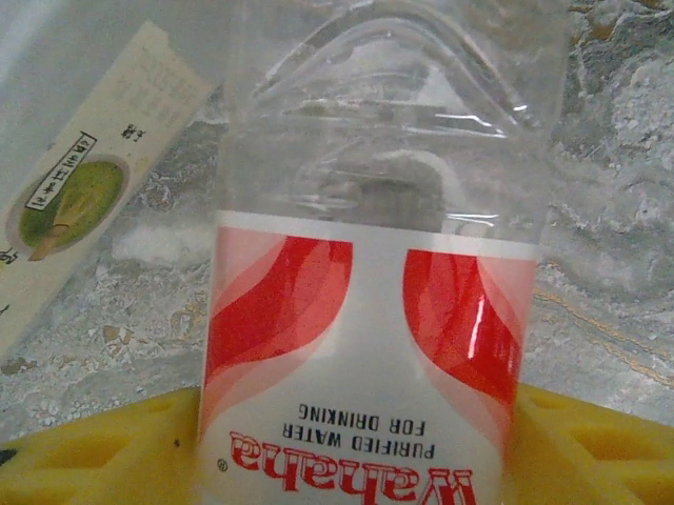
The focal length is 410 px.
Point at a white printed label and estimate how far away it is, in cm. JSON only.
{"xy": [363, 357], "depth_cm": 6.4}
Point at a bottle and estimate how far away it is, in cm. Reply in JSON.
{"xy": [398, 239], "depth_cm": 6.5}
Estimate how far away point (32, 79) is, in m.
0.072
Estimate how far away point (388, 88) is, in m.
0.119
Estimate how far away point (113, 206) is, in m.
0.104
